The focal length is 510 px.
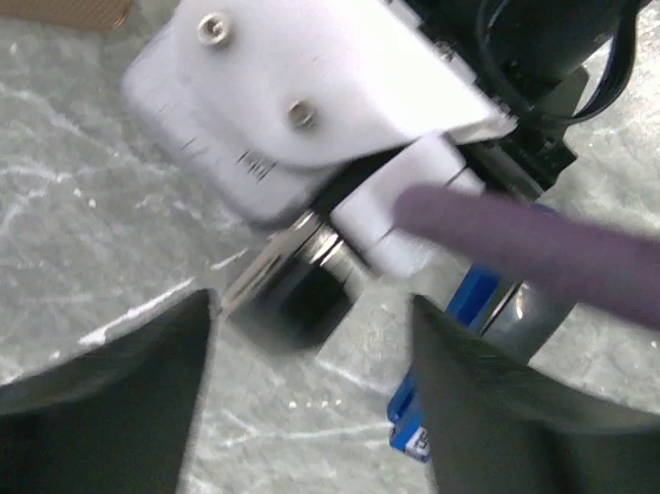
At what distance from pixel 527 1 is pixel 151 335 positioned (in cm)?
11.9

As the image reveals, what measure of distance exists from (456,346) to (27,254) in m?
0.310

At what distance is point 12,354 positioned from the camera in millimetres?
351

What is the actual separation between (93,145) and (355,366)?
0.200m

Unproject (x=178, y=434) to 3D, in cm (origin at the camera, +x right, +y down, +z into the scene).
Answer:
(-3.5, 4.4, 11.9)

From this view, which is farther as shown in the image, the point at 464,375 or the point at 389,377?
the point at 389,377

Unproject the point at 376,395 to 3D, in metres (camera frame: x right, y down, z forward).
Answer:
(0.028, 0.090, 0.311)

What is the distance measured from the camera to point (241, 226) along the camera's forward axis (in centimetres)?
29.1

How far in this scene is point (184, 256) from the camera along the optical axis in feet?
0.995

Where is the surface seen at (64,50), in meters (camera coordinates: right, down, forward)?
(-0.145, -0.108, 0.276)

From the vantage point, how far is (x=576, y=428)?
0.181 ft

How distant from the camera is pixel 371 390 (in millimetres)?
311

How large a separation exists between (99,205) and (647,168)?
29.7 cm

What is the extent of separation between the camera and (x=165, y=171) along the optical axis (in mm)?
288

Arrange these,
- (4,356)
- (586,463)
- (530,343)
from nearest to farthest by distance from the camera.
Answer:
(586,463) < (530,343) < (4,356)

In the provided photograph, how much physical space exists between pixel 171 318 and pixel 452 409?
0.065 meters

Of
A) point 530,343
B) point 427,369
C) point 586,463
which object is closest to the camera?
point 586,463

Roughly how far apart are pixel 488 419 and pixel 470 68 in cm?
9.0

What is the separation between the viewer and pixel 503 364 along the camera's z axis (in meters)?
0.092

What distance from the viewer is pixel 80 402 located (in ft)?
0.240

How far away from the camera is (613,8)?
125 millimetres

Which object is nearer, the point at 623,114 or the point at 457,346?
the point at 457,346

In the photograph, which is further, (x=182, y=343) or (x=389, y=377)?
(x=389, y=377)
